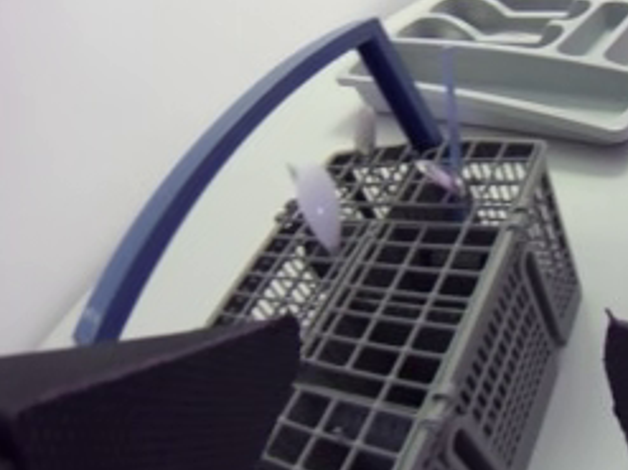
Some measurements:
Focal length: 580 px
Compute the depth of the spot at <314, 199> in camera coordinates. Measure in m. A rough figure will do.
The camera is 0.29 metres from the spot at <314, 199>.
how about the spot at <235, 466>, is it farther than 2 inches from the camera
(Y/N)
Y
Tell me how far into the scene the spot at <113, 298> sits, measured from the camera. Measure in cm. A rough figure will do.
Depth: 18 centimetres.
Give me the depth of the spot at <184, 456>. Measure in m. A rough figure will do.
Somewhere near 0.07 metres.
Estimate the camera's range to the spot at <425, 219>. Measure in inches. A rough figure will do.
About 11 inches.
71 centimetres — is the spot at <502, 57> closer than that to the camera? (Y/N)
Y
